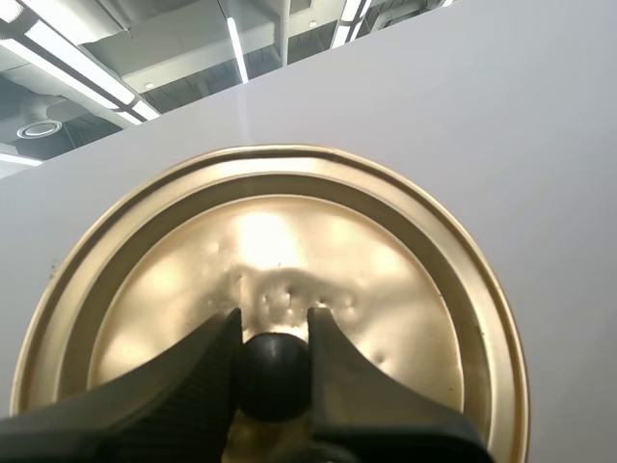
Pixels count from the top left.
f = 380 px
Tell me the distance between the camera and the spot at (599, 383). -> 26.4cm.
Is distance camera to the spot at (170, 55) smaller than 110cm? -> no
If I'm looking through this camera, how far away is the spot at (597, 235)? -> Around 30.8cm.
